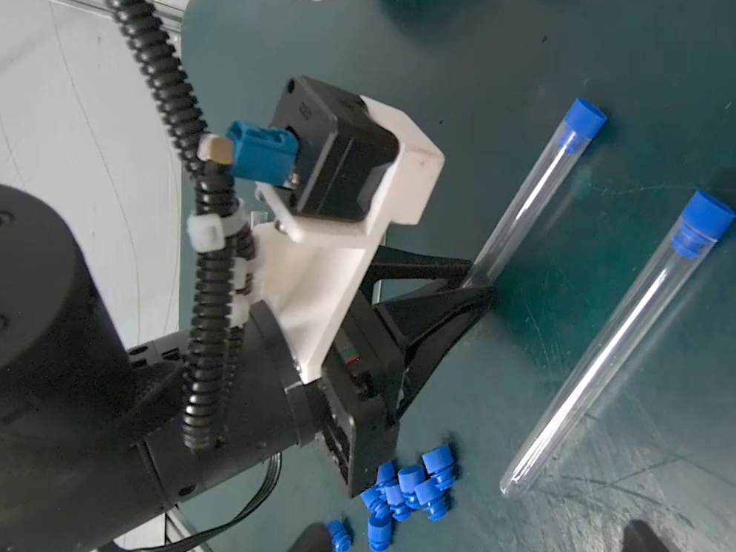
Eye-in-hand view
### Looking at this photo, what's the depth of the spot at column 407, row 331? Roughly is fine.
approximately 21 cm

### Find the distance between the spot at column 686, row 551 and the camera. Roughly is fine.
approximately 17 cm

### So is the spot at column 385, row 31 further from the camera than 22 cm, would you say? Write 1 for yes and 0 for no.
1

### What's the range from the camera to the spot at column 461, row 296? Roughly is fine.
approximately 24 cm

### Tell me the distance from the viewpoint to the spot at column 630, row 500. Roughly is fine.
approximately 19 cm

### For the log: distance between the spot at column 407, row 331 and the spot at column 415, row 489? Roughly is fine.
approximately 12 cm

